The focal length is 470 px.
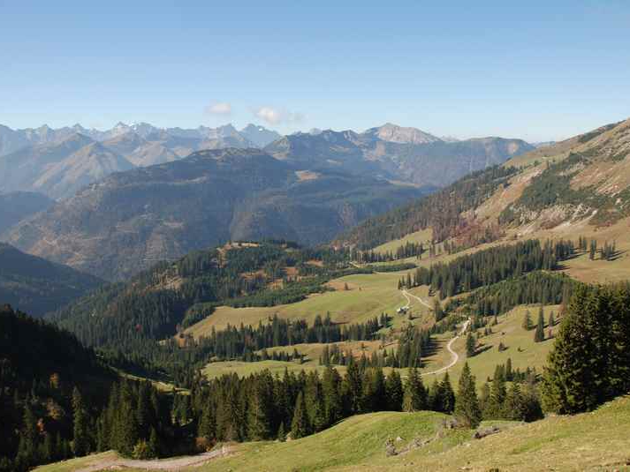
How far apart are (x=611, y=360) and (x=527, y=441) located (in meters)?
18.3

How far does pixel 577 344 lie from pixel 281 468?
127ft

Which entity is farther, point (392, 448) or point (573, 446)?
point (392, 448)

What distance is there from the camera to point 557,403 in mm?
54731

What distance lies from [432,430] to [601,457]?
1220 inches

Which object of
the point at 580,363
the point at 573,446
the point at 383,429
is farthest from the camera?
the point at 383,429

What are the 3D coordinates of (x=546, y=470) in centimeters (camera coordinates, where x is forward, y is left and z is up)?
(3265, -1599, -1621)

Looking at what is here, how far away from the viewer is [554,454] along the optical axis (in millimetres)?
37708

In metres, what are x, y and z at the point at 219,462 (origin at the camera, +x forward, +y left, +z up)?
(72.73, 14.65, -34.86)

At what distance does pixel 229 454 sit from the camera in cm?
7948

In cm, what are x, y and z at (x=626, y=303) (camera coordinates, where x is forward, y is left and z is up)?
(5796, -3816, -820)

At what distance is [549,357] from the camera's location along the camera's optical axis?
58.3 m

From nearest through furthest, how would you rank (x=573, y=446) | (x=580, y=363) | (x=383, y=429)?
(x=573, y=446), (x=580, y=363), (x=383, y=429)

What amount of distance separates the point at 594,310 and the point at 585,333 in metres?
3.01

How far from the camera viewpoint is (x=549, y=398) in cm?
5614

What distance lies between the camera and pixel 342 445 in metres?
65.7

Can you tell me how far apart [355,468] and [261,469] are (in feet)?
47.1

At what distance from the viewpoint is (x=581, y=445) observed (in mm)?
39455

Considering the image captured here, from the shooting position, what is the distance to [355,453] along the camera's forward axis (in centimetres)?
6239

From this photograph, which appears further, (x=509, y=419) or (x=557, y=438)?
(x=509, y=419)

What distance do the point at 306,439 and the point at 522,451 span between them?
4034 cm

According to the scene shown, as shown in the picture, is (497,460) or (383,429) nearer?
(497,460)

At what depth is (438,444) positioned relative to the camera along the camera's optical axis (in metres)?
55.2
